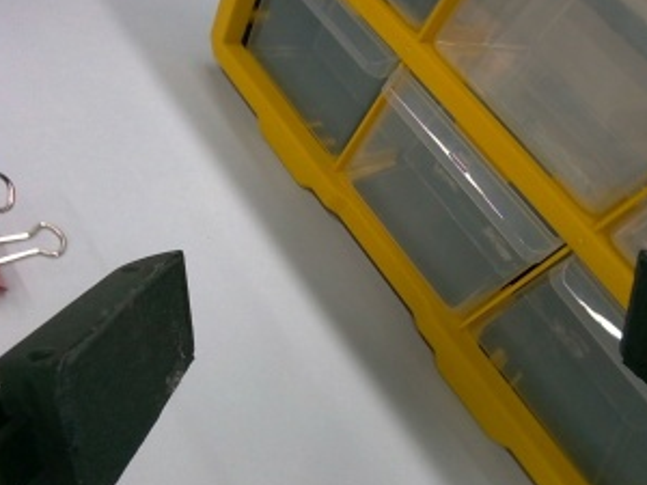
How much length does the drawer at pixel (471, 233) have (cm)? Answer: 11.1 cm
